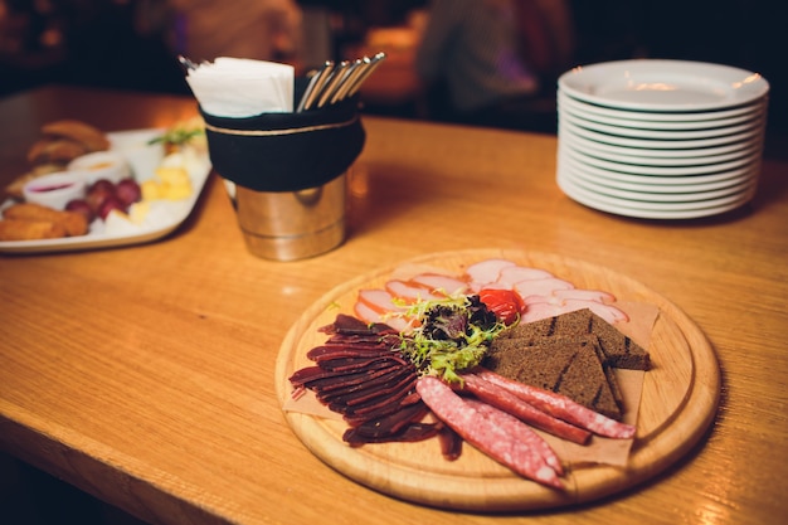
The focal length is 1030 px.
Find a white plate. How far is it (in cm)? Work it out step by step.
Position in the image: (661, 117)
Edge pixels: (558, 100), (764, 110)
Apparent span = √((764 - 558)² + (110 - 100)²) = 206 px
Physical span ≈ 18.5 cm
Depth = focal length · physical span / apparent span = 1030 · 18.5 / 206 = 92.5 cm
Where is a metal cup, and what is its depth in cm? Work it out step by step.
Position in the image: (292, 220)
Edge pixels: (239, 224), (344, 215)
Apparent span = √((344 - 239)² + (224 - 215)²) = 105 px
Physical span ≈ 9.8 cm
Depth = focal length · physical span / apparent span = 1030 · 9.8 / 105 = 96.1 cm
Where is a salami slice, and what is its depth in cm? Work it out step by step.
Position in the image: (562, 407)
Edge pixels: (477, 372), (632, 437)
Apparent span = √((632 - 477)² + (437 - 372)²) = 168 px
Physical span ≈ 11.5 cm
Depth = focal length · physical span / apparent span = 1030 · 11.5 / 168 = 70.5 cm
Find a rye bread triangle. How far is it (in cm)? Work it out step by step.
Position in the image: (588, 326)
Edge pixels: (514, 326), (647, 354)
Apparent span = √((647 - 514)² + (354 - 326)²) = 136 px
Physical span ≈ 10.3 cm
Depth = focal length · physical span / apparent span = 1030 · 10.3 / 136 = 78.0 cm
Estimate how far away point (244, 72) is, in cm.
87.2
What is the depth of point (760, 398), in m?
0.754
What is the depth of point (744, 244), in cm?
94.9
